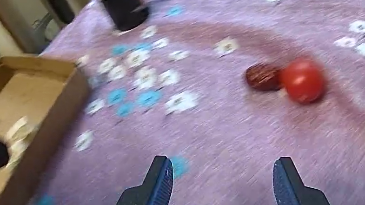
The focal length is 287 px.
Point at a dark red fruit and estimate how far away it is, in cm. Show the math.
Position in the image: (262, 77)
Opposite edges: (262, 63), (262, 91)
Size in pixels = 91 - 63 = 28 px
Real size ≈ 2.1 cm
Distance = focal length · real size / size in pixels = 287 · 2.1 / 28 = 21.5 cm
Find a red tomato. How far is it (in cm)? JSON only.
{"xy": [303, 81], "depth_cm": 18.6}
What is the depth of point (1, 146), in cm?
12.7
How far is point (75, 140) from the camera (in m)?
0.245
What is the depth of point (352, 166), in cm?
15.9
